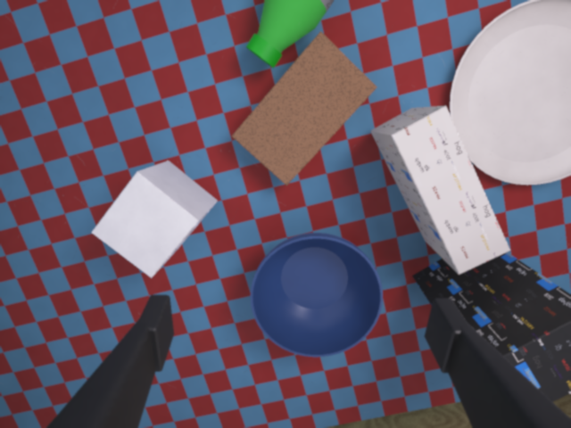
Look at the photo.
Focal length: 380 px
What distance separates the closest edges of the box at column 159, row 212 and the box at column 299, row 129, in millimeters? 65
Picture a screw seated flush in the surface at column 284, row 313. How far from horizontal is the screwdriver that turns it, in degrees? 42
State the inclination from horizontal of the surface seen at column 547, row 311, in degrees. 90
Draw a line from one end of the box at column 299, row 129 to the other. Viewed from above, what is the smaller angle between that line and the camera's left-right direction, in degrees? 48
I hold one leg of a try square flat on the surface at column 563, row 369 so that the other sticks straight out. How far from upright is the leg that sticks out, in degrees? 0
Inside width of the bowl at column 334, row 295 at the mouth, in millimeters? 121
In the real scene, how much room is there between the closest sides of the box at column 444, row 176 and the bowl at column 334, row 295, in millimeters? 58
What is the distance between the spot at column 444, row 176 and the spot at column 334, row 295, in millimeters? 181
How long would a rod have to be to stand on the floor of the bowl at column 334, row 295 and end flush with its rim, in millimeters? 47
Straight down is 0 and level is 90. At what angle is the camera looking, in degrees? 15
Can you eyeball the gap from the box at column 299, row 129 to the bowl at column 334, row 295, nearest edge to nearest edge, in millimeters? 48
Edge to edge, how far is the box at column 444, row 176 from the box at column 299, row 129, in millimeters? 27
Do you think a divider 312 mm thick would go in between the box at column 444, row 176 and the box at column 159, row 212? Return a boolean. false
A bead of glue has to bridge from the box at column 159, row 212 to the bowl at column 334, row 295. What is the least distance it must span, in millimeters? 69
